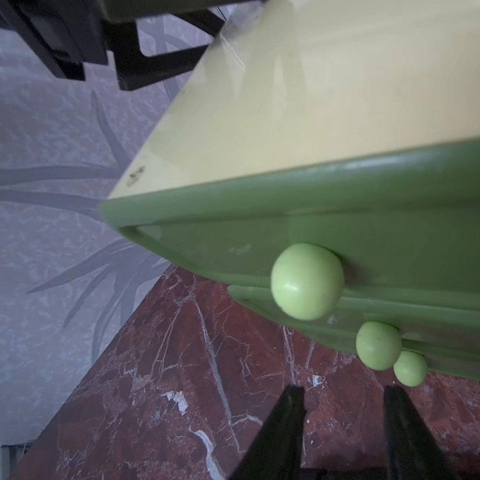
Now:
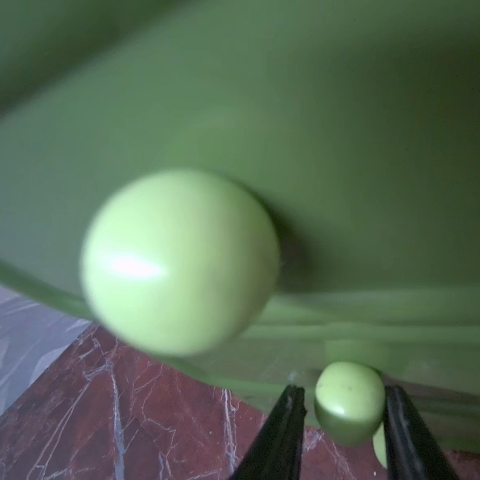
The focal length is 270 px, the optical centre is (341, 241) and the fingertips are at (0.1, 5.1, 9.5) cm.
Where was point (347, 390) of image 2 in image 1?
[376, 339]
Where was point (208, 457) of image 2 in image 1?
[275, 363]
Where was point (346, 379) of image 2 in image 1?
[376, 332]
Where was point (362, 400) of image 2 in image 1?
[386, 345]
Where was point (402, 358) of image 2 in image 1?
[411, 317]
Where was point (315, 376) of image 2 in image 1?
[357, 328]
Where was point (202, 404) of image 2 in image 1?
[266, 328]
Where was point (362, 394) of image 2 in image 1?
[386, 342]
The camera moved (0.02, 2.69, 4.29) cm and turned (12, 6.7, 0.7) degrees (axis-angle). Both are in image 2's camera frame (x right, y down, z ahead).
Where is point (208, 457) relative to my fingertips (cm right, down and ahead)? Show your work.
Same point in image 1: (275, 363)
Lens distortion: small
With the camera's turn undone = (275, 363) rotated by (-12, -6.7, -0.7) degrees = (231, 448)
Disparity in x = 231 − 208 = 23 px
Pixels from centre = 231 − 341 = -110 px
Depth = (focal length × move right − pixels from centre × move ahead) / disparity = (270 × 0.02 − (-110) × 4.29) / 23 = (5.4 − (-471.9)) / 23 = 477.3 / 23 = 20.8 cm
Right of the camera ≈ -10.2 cm
Down from the camera ≈ 15.5 cm
Offset = (right, down, depth) − fingertips = (-10.2, 15.5, 20.8) − (0.1, 5.1, 9.5) = (-10.3, 10.4, 11.3) cm
Would the fingertips close on that exact spot? no
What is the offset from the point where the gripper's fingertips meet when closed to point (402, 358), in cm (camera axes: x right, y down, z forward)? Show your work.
Same point in image 1: (411, 317)
Lens distortion: small, but non-square pixels can throw off triangulation
Estimated depth ≈ 7.8 cm
Right of the camera ≈ 1.8 cm
Down from the camera ≈ 3.1 cm
Offset = (right, down, depth) − fingertips = (1.8, 3.1, 7.8) − (0.1, 5.1, 9.5) = (1.7, -2.0, -1.7) cm
Would the fingertips close on that exact spot? no
